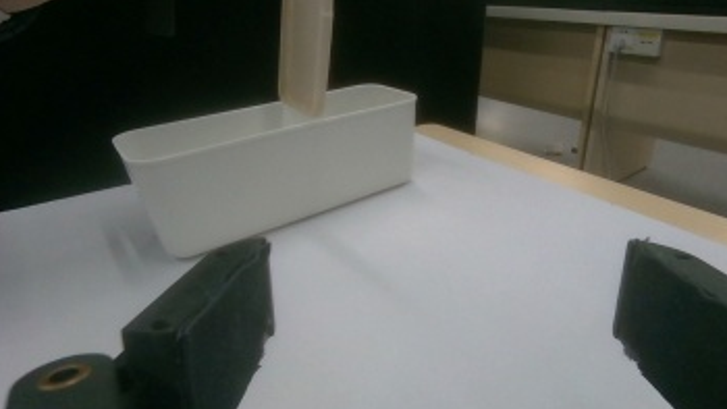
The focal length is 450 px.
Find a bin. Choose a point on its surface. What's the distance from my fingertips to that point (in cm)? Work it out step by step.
Where the fingertips would meet: at (437, 258), depth ≈ 11.2 cm
Bin: at (275, 171), depth ≈ 40.1 cm
Ahead = object depth - fingertip depth = 40.1 - 11.2 = 28.9 cm
Right of the fingertips ≈ -12.2 cm
Down from the fingertips ≈ -6.1 cm
Straight-line distance = √(ahead² + right² + down²) = √(28.9² + (-12.2)² + (-6.1)²) = 32.0 cm
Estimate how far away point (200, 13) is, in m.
0.863
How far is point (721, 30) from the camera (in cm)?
129.5
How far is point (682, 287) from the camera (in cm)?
8.1
